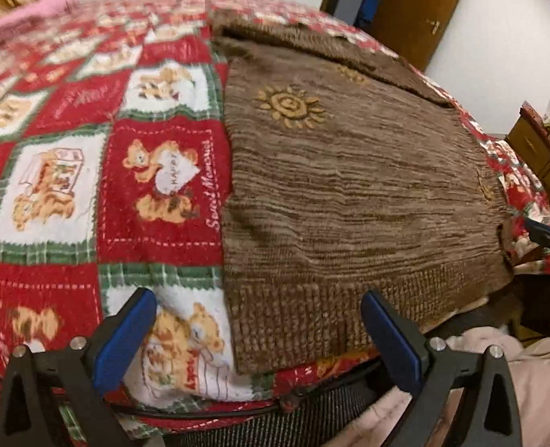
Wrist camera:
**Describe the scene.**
A brown knitted garment with sun-like embroidery is laid out on a red, white and green patchwork cover printed with teddy bears. Two dark gripper fingers with blue pads reach in from the bottom of the view. A brown door, a pale wall and a piece of wooden furniture are in the background.

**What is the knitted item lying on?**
The knitted item is lying on a patchwork cover with teddy bear prints.

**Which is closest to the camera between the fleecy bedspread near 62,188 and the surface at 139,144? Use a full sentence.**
Between the fleecy bedspread near 62,188 and the surface at 139,144, the lens is nearest to the fleecy bedspread near 62,188.

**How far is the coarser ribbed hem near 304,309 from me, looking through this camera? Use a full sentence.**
Measured from the camera, the coarser ribbed hem near 304,309 is 114 millimetres away.

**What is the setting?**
It looks like a bedroom, with a patterned cover spread over a bed.

